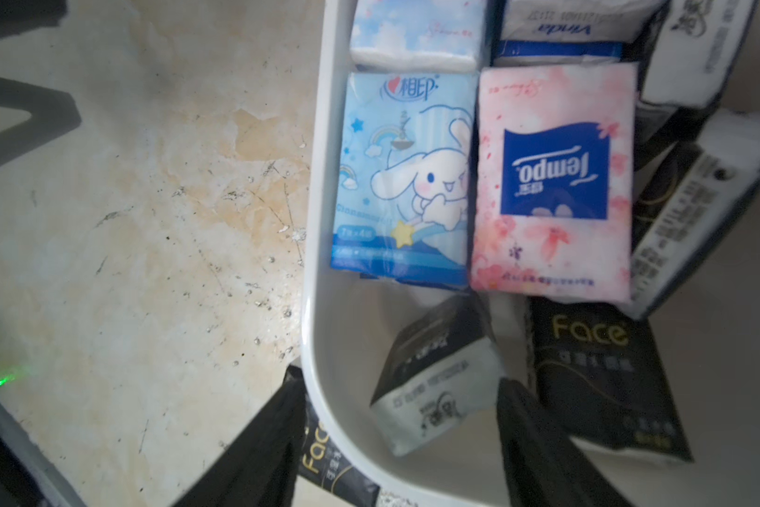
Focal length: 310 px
**Question:** Distance the end effector must still advance to draw even with the black tissue packet at pixel (599, 371) in cm? Roughly is fine.
**Answer:** around 2 cm

**Question:** How should the TCP move, along its own three axes, to reach the pink-and-white packet at pixel (556, 114) in cm? Roughly is fine.
**Answer:** right 5 cm, up 7 cm, forward 4 cm

**Question:** To get my fingers lined up with the black tissue packet at pixel (599, 371), which way and how far do I move sideways in cm? Roughly is fine.
**Answer:** right 8 cm

